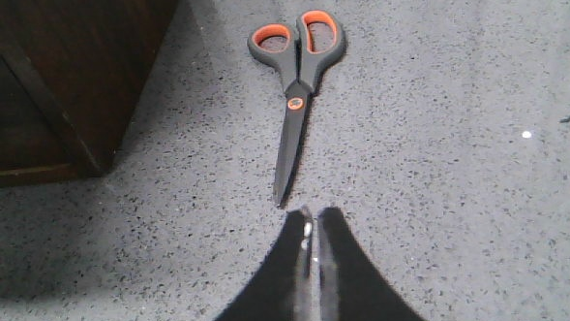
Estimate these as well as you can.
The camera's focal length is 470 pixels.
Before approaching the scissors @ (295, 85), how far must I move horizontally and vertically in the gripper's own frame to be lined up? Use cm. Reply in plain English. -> It's 1.0 centimetres to the left and 2.9 centimetres down.
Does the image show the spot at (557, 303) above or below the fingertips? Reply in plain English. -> The spot at (557, 303) appears below the fingertips in the image.
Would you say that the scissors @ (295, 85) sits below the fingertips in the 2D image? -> No.
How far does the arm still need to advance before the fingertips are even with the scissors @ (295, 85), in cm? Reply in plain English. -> Close to 22.5 centimetres.
